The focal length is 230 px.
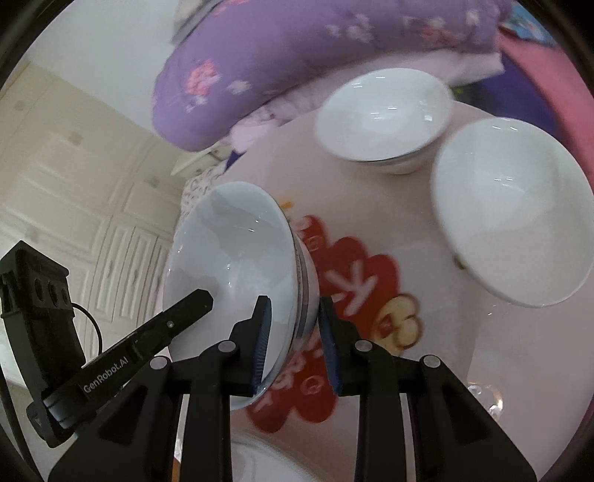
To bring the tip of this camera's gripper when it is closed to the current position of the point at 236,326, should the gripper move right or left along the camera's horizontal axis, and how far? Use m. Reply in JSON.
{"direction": "left", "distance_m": 0.025}

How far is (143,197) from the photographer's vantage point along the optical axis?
146.8 cm

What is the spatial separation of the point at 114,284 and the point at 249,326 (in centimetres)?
175.3

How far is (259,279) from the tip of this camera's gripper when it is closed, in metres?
0.035

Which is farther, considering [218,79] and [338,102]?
[218,79]

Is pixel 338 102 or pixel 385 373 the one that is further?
pixel 338 102

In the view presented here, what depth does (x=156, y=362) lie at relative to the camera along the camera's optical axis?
64mm

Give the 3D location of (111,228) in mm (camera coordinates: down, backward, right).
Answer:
(-111, -1271, -1307)

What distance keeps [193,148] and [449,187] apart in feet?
2.322

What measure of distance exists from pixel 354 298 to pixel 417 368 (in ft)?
0.340

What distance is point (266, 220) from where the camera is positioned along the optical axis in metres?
0.134

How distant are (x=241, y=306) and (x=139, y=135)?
6.415 ft

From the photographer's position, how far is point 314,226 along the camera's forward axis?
217mm

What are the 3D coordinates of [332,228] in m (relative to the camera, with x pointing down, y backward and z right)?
(-0.013, -0.203, 0.037)

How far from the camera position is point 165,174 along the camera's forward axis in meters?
1.603

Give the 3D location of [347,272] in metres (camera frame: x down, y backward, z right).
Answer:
(0.024, -0.180, 0.045)

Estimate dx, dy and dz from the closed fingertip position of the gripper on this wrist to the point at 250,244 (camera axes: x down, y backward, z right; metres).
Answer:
(-0.036, -0.022, -0.029)

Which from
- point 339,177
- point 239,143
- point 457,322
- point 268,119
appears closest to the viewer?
point 457,322

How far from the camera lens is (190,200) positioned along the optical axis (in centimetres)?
128.9

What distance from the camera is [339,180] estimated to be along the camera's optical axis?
0.217m

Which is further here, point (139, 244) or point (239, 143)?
point (139, 244)

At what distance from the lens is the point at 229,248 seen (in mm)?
155

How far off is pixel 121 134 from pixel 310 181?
6.184ft

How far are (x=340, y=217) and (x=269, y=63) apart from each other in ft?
1.162

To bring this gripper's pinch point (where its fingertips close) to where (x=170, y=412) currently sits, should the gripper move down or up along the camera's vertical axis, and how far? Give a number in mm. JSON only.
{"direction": "down", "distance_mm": 18}

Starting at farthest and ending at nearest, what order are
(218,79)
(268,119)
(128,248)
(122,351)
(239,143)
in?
1. (128,248)
2. (239,143)
3. (268,119)
4. (218,79)
5. (122,351)

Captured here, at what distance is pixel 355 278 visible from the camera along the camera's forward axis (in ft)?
0.572
